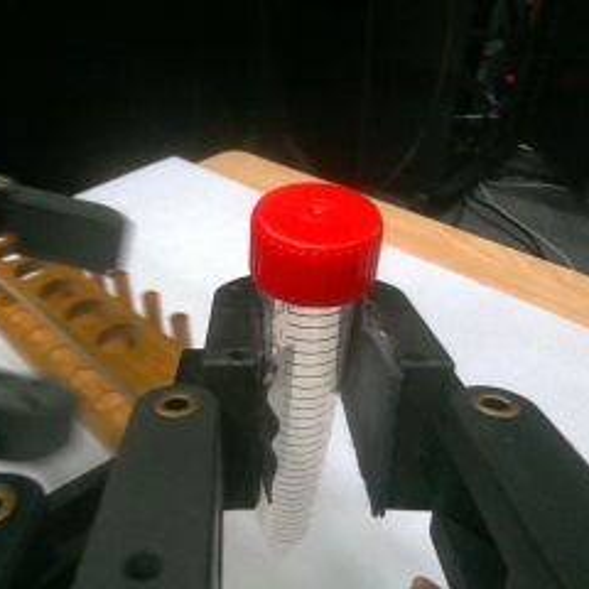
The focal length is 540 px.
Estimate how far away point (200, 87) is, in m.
1.505
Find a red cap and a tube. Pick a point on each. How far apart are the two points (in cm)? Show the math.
Red cap: pixel (317, 244), depth: about 7.3 cm
Tube: pixel (303, 415), depth: about 9.3 cm
Offset across the image: about 2.8 cm
Depth offset = 9.3 - 7.3 = 2.0 cm
Distance = sqrt(offset across the image^2 + depth offset^2) = sqrt(2.8^2 + 2.0^2) = 3.4 cm
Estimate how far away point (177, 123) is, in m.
1.489
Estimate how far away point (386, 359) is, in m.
0.076
